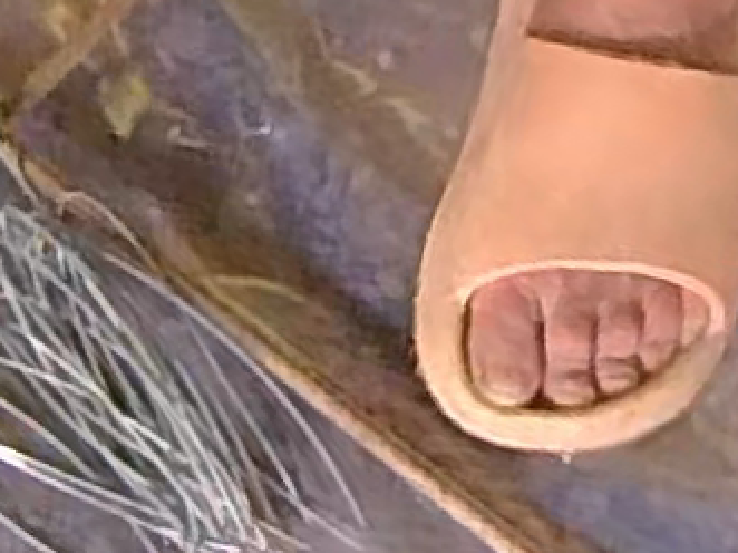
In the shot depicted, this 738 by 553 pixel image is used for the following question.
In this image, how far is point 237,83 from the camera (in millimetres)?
635

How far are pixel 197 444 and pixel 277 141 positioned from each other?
15.0 cm

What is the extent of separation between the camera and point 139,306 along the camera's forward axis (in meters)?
0.563

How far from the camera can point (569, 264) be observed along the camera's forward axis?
1.823 ft

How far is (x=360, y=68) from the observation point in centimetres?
64.3

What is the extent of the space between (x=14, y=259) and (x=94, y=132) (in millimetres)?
74

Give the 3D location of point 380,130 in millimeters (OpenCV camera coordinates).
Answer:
(3, -63, 628)

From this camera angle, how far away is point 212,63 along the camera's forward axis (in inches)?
25.16

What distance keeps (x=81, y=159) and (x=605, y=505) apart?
0.853 feet

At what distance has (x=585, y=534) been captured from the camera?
56.5cm

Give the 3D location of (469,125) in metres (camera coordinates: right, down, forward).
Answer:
(0.041, -0.064, 0.633)

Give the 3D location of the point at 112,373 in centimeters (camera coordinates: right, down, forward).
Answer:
(-10.4, 3.9, 55.7)

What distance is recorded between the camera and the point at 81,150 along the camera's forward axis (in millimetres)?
594

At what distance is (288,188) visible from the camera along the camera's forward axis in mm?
614

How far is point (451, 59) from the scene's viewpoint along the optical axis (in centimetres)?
65.0

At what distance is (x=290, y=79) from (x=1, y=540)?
246mm
